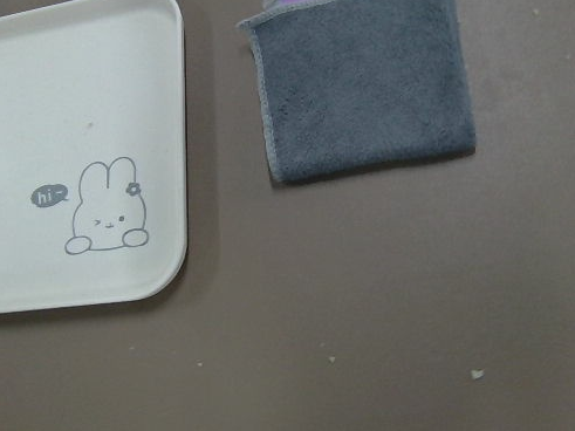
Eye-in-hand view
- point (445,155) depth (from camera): 31.6 centimeters
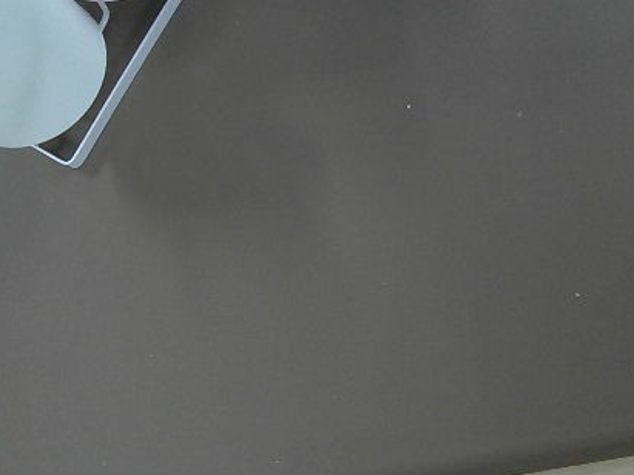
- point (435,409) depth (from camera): 38.6 centimeters
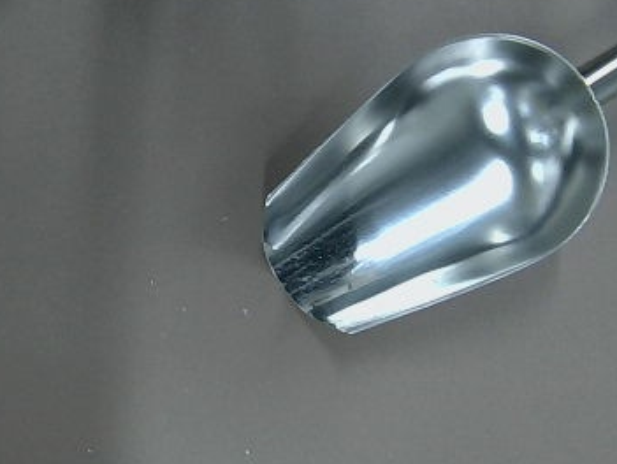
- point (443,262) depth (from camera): 34.6 centimeters
